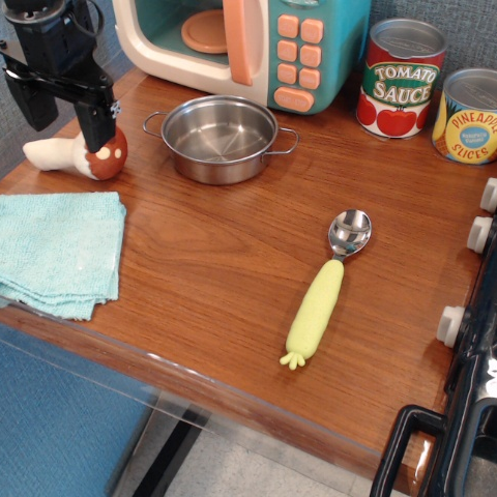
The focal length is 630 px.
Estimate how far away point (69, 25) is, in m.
0.433
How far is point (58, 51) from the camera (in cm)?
43.3
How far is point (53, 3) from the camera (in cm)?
41.1
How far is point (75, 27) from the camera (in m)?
0.438
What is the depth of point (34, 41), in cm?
42.5
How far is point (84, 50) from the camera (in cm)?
45.6
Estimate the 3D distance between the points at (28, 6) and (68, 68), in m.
0.053
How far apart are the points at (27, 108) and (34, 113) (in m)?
0.009
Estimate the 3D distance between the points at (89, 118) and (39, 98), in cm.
6.6
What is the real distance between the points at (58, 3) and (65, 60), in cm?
3.9
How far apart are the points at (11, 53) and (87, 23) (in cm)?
6.2
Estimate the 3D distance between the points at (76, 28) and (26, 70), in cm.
6.2
